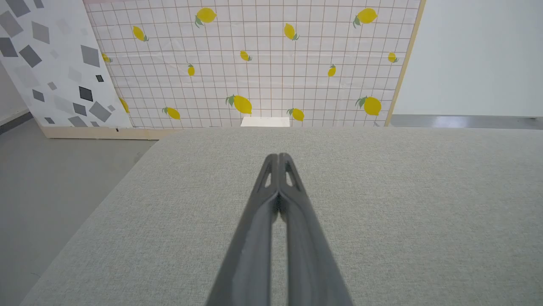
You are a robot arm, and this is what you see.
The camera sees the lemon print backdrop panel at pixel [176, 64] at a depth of 34 inches.
